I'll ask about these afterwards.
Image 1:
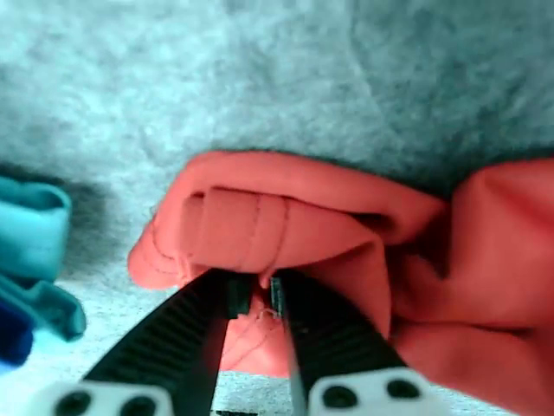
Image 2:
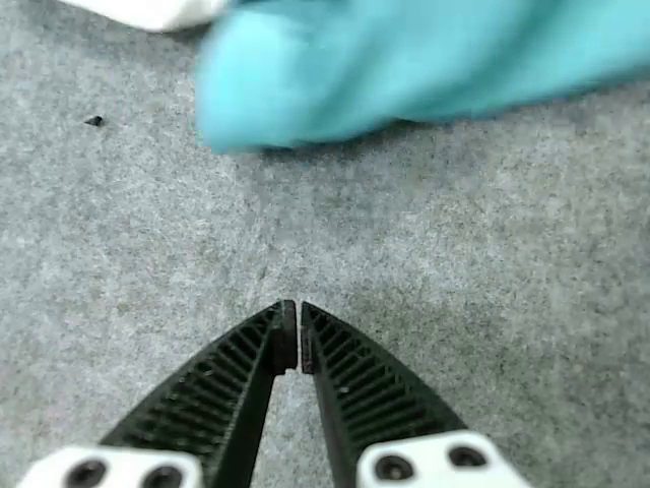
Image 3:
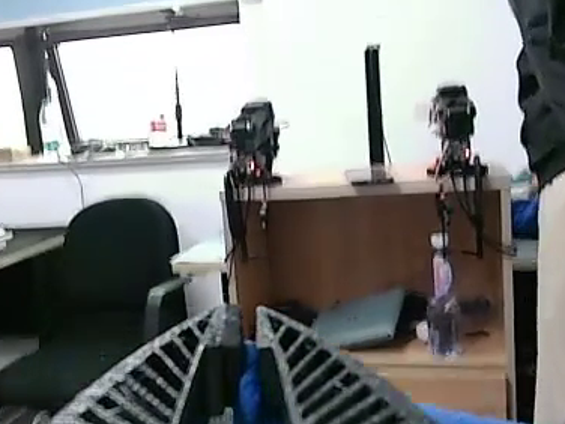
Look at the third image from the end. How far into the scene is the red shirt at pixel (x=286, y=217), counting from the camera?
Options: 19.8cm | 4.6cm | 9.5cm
9.5cm
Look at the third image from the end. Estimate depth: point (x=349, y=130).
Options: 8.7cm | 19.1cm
8.7cm
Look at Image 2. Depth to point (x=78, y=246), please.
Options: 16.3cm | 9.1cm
16.3cm
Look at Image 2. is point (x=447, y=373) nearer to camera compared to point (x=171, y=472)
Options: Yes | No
No
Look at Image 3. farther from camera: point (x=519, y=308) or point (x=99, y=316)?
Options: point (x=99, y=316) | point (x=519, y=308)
point (x=99, y=316)
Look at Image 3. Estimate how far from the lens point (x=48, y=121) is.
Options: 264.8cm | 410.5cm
264.8cm
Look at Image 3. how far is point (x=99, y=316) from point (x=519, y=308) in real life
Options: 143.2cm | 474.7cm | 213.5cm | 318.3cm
143.2cm
